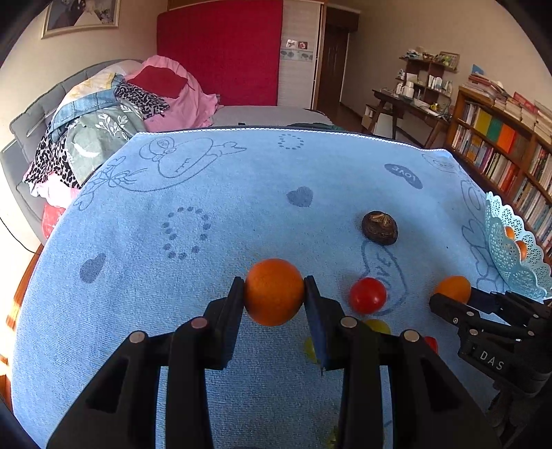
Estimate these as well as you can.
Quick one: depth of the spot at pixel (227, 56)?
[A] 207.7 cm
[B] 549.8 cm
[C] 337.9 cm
A
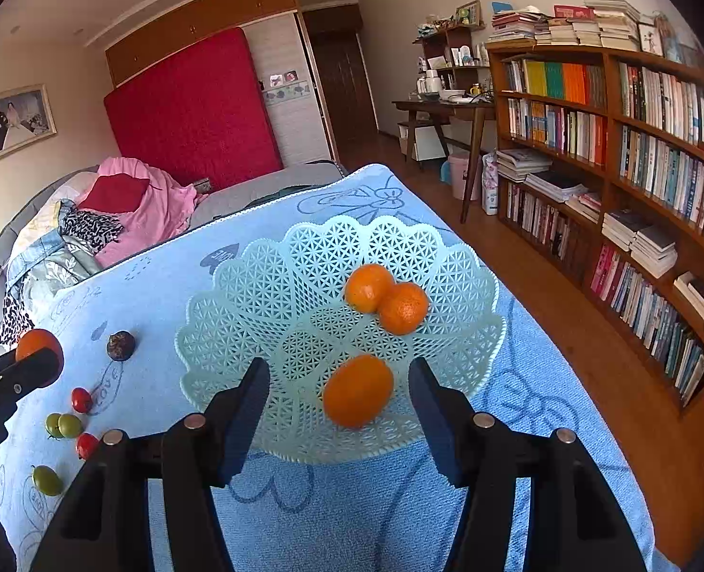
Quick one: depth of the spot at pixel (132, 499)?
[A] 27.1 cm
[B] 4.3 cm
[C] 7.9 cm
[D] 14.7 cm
B
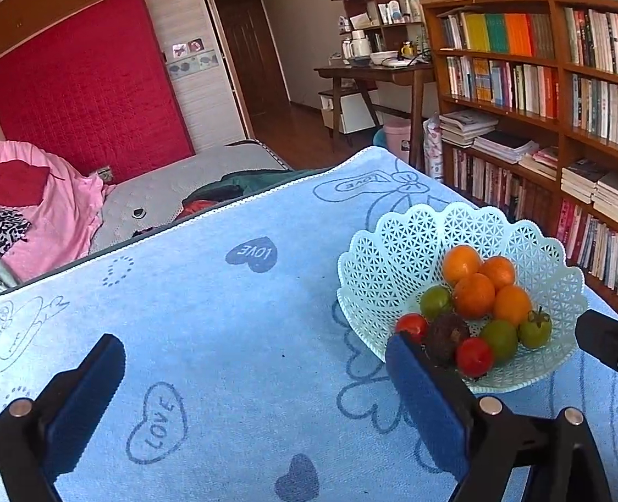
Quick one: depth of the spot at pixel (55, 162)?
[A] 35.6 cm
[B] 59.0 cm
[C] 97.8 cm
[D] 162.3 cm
D
